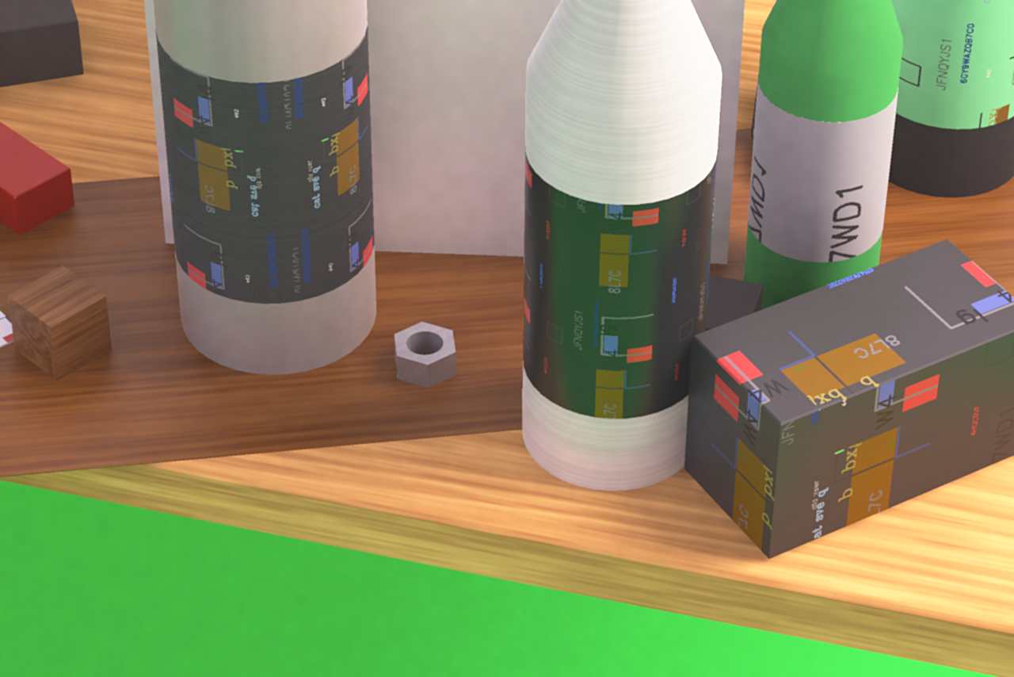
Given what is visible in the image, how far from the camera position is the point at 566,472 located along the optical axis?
3.981 feet

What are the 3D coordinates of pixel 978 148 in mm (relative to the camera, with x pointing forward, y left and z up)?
(1355, -221, 89)

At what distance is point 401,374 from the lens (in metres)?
1.265

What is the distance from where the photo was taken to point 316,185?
121.1cm

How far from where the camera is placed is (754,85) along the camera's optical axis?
1443 mm

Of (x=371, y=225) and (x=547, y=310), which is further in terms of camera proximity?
(x=371, y=225)

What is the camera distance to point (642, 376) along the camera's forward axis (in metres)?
1.174

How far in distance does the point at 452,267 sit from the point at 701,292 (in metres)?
0.189

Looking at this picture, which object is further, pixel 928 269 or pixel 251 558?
pixel 251 558

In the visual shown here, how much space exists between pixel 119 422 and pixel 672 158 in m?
0.287

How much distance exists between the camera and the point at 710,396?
1179 mm

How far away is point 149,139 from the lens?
55.32 inches

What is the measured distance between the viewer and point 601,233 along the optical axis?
112.7 centimetres

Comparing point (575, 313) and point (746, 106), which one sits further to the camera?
point (746, 106)

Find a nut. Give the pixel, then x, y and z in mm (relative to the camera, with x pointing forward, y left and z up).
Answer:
(425,354), at (1280, 36, -7)

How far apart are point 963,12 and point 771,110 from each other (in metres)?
0.128

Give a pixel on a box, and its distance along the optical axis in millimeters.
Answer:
[852, 397], 1148 millimeters

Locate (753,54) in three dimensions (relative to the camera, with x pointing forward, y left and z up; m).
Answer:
(1.464, -0.125, 0.144)

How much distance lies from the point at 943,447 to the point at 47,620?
96.9cm
